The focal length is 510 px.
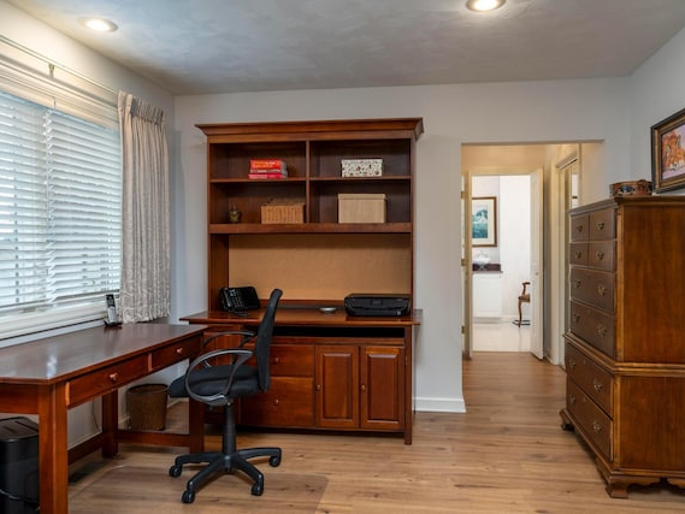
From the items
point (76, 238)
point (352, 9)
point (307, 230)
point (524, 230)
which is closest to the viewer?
point (352, 9)

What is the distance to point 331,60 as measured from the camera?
11.1 ft

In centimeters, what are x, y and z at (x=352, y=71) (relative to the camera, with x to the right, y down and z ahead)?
(7, -131, 359)

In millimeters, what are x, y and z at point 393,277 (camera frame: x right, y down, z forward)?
(394, 159, 3954)

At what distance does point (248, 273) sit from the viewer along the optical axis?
413 centimetres

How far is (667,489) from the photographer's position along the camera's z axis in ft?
8.69

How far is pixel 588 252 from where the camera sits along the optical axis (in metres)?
2.99

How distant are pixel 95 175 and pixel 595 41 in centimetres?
321

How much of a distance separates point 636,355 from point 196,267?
3.18 metres

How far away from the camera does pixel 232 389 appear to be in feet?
8.57

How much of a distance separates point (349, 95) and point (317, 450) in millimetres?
2612

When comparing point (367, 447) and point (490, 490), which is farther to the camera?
point (367, 447)

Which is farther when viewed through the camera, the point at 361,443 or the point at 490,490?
the point at 361,443

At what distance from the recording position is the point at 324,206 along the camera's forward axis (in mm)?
4001

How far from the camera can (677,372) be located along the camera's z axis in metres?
2.53

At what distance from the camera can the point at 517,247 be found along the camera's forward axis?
857cm

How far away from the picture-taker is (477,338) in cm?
698

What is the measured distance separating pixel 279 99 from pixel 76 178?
167 cm

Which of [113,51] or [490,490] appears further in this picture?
[113,51]

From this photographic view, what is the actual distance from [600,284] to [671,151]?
983 millimetres

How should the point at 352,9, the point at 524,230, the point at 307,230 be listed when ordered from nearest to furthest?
the point at 352,9, the point at 307,230, the point at 524,230

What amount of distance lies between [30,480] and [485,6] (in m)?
3.13

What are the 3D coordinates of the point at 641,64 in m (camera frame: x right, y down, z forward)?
(2.03, -1.31, 3.45)
